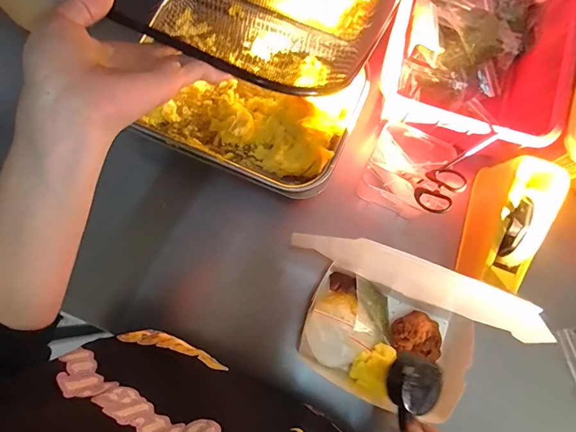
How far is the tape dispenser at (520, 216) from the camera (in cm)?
47.4
